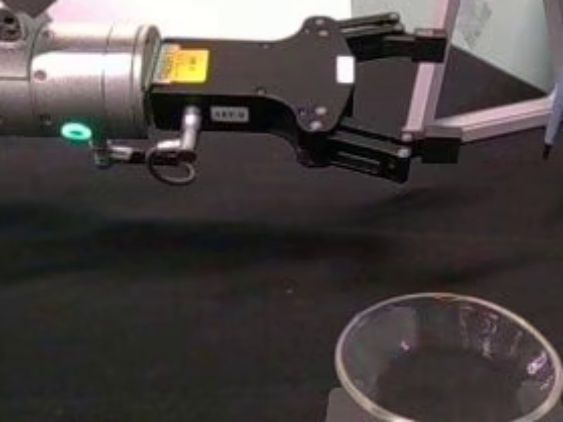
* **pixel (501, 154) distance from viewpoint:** 0.588 metres
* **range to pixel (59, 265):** 0.503 metres
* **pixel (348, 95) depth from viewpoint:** 0.374 metres
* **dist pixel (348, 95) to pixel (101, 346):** 0.179 metres
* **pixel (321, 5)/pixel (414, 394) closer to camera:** Pixel (414, 394)
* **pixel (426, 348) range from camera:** 0.163 metres
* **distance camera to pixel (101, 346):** 0.424 metres
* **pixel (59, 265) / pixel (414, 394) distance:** 0.374 metres
